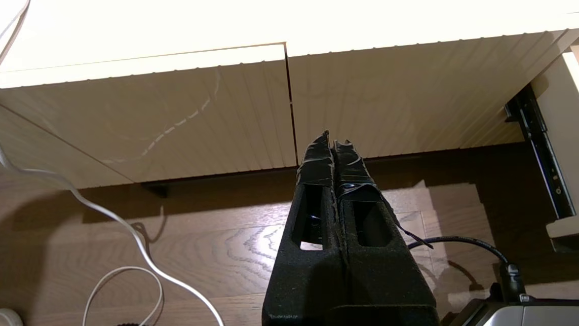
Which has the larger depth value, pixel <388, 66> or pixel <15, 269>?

Pixel <15, 269>

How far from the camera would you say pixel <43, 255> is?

Around 76.3 cm

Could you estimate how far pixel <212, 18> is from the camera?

Around 35.6 cm

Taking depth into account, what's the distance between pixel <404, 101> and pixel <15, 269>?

Around 89.8 cm

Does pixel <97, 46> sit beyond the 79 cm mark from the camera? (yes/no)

No

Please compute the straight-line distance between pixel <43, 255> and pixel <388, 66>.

Around 84.4 cm

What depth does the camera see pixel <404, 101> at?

Around 43.1 cm

